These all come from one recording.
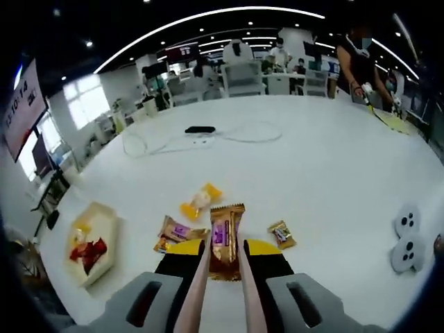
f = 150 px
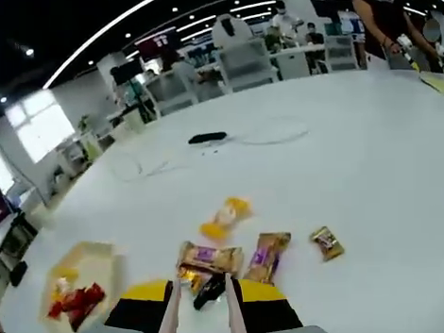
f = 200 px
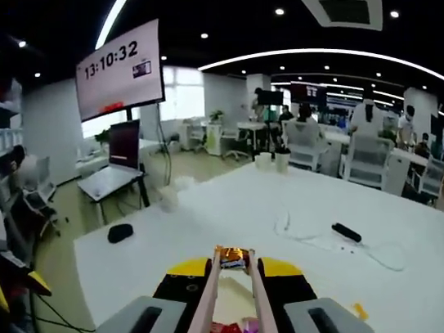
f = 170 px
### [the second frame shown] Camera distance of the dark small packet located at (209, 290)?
18.8cm

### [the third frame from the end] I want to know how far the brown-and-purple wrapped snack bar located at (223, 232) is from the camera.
12.5cm

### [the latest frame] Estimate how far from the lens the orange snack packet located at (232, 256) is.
11.4cm

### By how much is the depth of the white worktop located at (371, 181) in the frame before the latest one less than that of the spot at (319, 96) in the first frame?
170.5cm

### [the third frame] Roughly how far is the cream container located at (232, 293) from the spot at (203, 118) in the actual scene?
514.8cm

